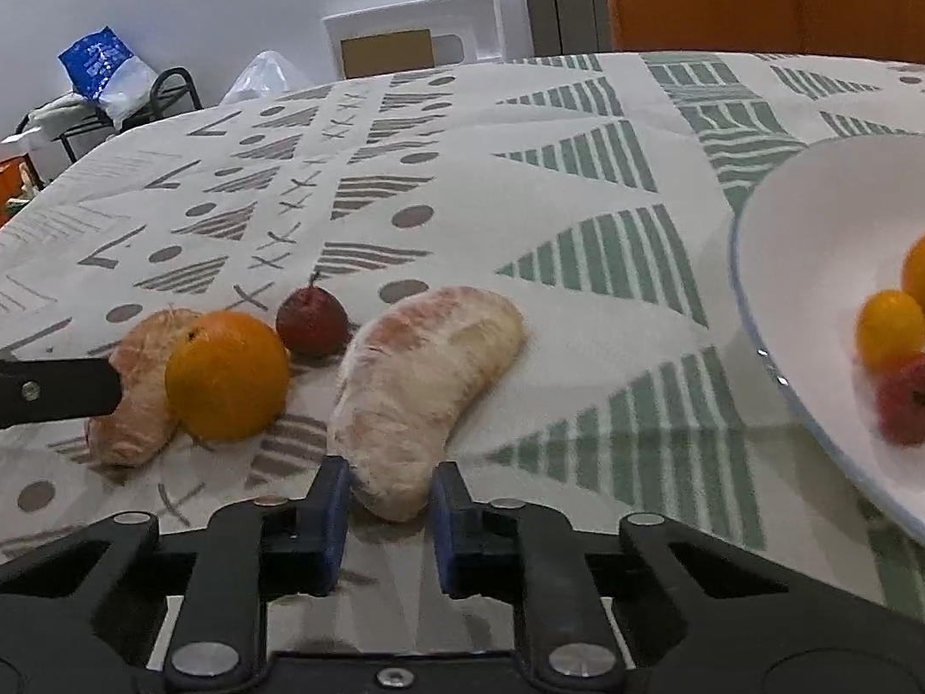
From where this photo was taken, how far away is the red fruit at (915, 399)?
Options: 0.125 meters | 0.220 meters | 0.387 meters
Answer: 0.125 meters
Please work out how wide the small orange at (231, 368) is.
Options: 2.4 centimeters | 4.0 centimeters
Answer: 4.0 centimeters
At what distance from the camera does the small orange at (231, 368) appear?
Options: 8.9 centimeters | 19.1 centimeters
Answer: 19.1 centimeters
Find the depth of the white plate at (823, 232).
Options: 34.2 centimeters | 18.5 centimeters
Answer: 18.5 centimeters
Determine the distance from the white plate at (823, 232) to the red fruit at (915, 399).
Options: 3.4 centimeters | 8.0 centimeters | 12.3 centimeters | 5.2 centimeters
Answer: 8.0 centimeters
